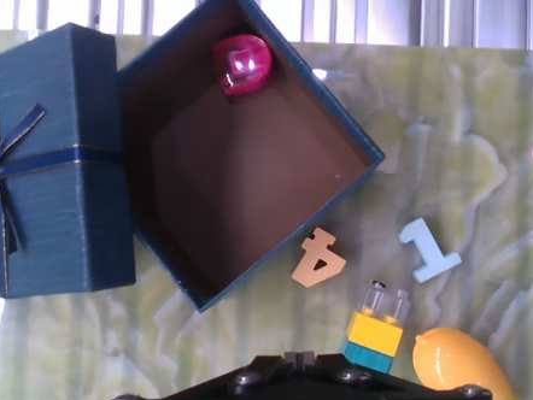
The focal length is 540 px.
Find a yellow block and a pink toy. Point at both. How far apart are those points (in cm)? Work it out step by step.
Yellow block: at (372, 333), depth ≈ 35.6 cm
Pink toy: at (242, 54), depth ≈ 38.1 cm
Gap in the image plane ≈ 20.8 cm
Depth gap = 38.1 − 35.6 = 2.5 cm
Straight-line distance = √(gap in the image plane² + depth gap²) = √(20.8² + 2.5²) = 20.9 cm
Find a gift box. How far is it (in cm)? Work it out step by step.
Location: (34, 218)
Edge pixels: (19, 46), (39, 294)
Span in the image = √((39 − 19)² + (294 − 46)²) = 249 px
True span ≈ 14.7 cm
Depth = focal length × true span ÷ span in the image = 540 × 14.7 ÷ 249 = 31.9 cm
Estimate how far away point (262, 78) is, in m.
0.384
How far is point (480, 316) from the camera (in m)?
0.385
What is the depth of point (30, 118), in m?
0.319
